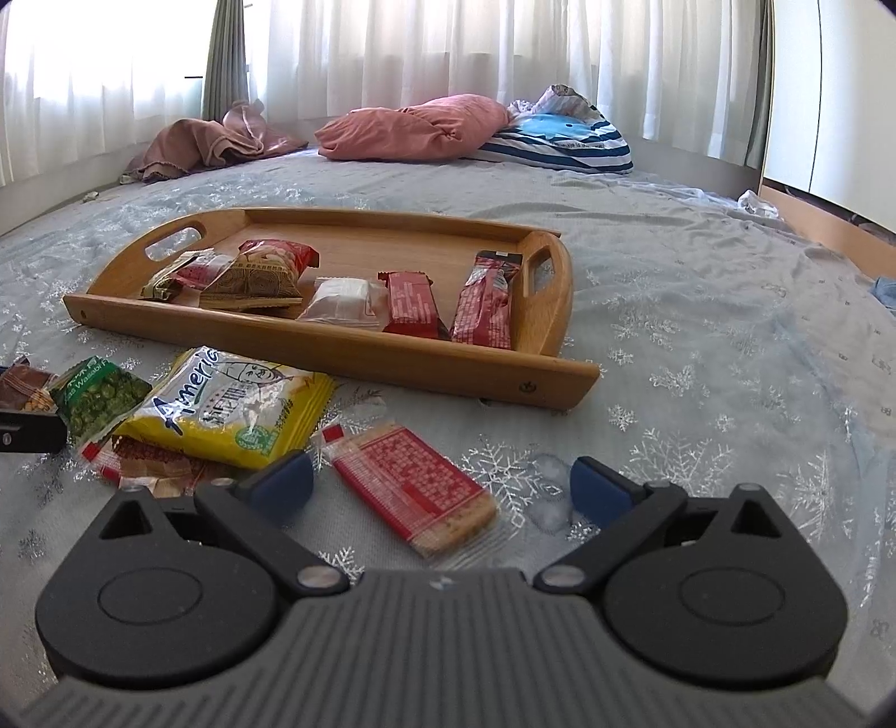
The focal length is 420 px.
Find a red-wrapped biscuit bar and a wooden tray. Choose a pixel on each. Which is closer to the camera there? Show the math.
Red-wrapped biscuit bar: pixel (483, 304), depth ≈ 24.3 cm
Wooden tray: pixel (356, 243), depth ≈ 37.4 cm
Compare the depths: 24.3 < 37.4
Closer to the camera: red-wrapped biscuit bar
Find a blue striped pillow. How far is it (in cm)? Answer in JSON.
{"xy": [589, 148], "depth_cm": 111.2}
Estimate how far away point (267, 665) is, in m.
0.037
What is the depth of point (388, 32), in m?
1.327
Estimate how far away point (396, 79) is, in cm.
144.3
